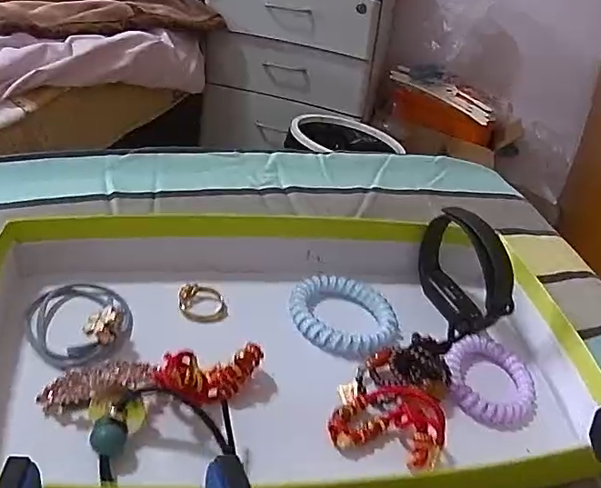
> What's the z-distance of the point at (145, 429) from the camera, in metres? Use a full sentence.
The point at (145, 429) has a depth from the camera of 0.199 metres.
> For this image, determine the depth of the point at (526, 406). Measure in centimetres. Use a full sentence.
The z-distance from the camera to the point at (526, 406) is 24.8 centimetres.
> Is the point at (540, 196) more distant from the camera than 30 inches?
yes
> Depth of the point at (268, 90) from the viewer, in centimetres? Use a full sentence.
Relative to the camera, the point at (268, 90) sits at a depth of 127.4 centimetres.
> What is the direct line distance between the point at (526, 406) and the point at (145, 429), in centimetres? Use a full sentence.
The actual distance between the point at (526, 406) and the point at (145, 429) is close to 17.9 centimetres.
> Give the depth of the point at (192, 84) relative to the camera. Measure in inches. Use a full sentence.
The depth of the point at (192, 84) is 46.4 inches.
